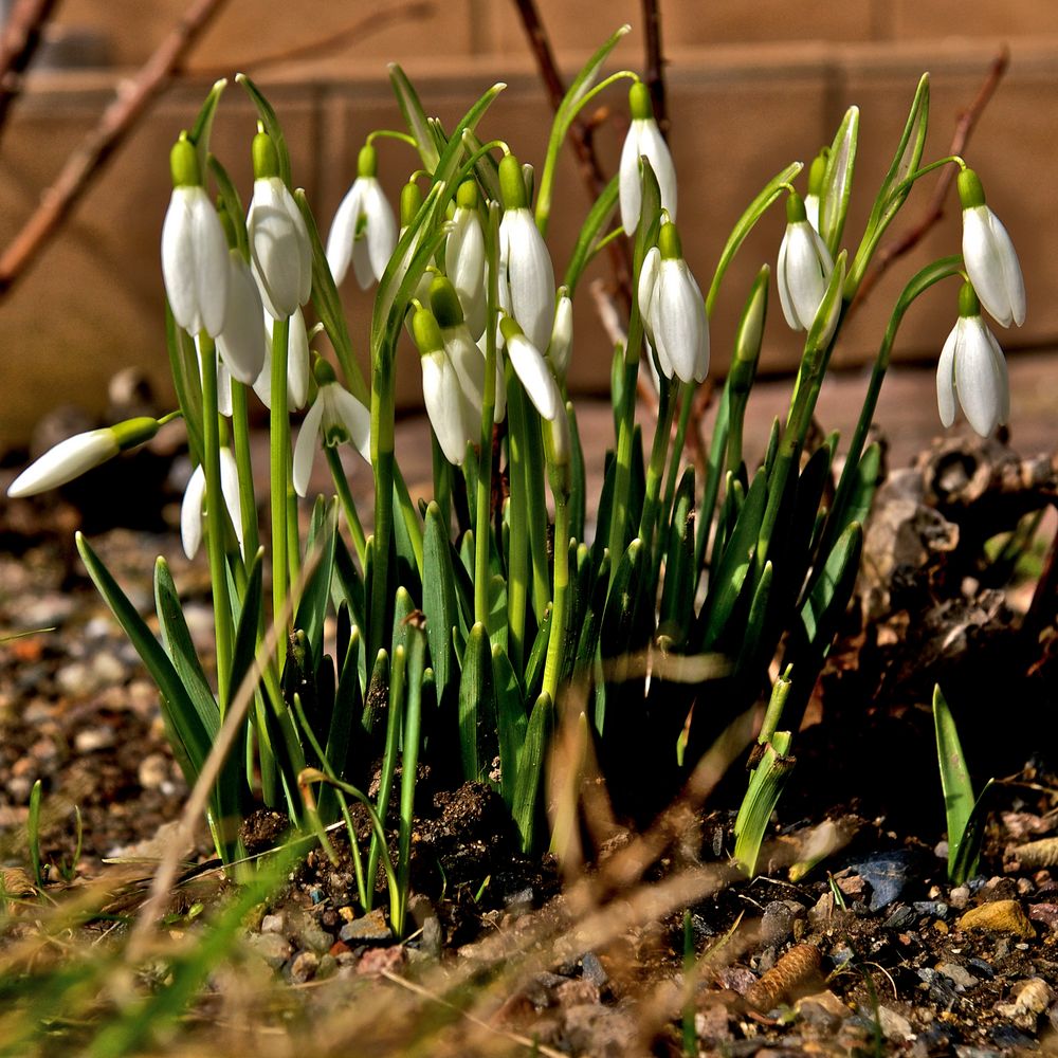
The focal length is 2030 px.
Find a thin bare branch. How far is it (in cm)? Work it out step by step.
Position in the image: (942, 182)
Edge pixels: (855, 307), (1009, 51)
Apparent size = sqrt((1009 - 855)^2 + (307 - 51)^2) = 299 px
True size: about 7.1 cm
Depth = focal length * true size / apparent size = 2030 * 7.1 / 299 = 48.2 cm
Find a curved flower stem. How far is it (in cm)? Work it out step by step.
Position in the image: (487, 434)
Edge pixels: (480, 621), (493, 202)
Apparent size = sqrt((493 - 480)^2 + (621 - 202)^2) = 419 px
True size: about 7.0 cm
Depth = focal length * true size / apparent size = 2030 * 7.0 / 419 = 33.9 cm
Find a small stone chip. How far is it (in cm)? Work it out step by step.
Position in the image: (998, 918)
Edge pixels: (963, 915), (1031, 923)
Apparent size = sqrt((1031 - 963)^2 + (923 - 915)^2) = 68 px
True size: about 1.2 cm
Depth = focal length * true size / apparent size = 2030 * 1.2 / 68 = 35.8 cm
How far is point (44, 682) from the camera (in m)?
0.545
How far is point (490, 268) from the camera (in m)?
0.322
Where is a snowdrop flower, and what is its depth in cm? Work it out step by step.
Position in the image: (523, 260)
Edge pixels: (508, 154), (537, 353)
Apparent size = sqrt((537 - 508)^2 + (353 - 154)^2) = 201 px
True size: about 3.1 cm
Depth = focal length * true size / apparent size = 2030 * 3.1 / 201 = 31.3 cm
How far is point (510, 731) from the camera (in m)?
0.345
